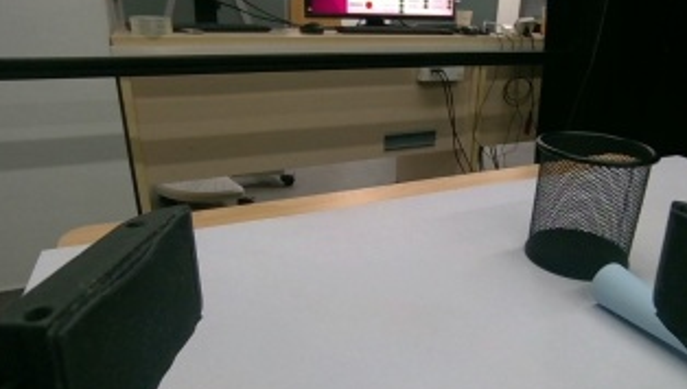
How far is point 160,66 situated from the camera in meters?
1.049

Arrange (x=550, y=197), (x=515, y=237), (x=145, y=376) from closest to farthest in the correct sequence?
(x=145, y=376), (x=550, y=197), (x=515, y=237)

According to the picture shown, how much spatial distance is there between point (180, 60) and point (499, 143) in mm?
1249

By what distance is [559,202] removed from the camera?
34.9 centimetres

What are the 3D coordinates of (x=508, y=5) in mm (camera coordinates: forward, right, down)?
(4869, 1744, -1997)

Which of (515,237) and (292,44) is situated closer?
(515,237)

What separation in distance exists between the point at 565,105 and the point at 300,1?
40.47 inches

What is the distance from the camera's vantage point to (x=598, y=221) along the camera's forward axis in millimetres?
338

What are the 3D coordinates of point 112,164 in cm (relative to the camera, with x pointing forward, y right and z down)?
(136.7, -64.0, -8.2)

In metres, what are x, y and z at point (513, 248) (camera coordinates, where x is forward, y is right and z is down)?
(0.408, 0.149, 0.047)

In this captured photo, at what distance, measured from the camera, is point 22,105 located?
1.251m

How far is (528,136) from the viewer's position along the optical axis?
1871mm

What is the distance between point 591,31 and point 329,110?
85.3 cm

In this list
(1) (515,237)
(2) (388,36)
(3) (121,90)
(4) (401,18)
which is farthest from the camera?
(4) (401,18)

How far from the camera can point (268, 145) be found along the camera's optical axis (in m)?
1.542

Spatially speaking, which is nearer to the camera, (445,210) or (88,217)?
(445,210)

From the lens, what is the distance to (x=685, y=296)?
79 mm

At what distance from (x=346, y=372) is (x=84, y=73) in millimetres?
959

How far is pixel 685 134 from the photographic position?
4.533ft

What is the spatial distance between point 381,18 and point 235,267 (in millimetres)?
1656

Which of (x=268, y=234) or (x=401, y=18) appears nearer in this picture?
(x=268, y=234)

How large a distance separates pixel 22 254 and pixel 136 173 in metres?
0.372

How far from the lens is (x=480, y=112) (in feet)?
5.741
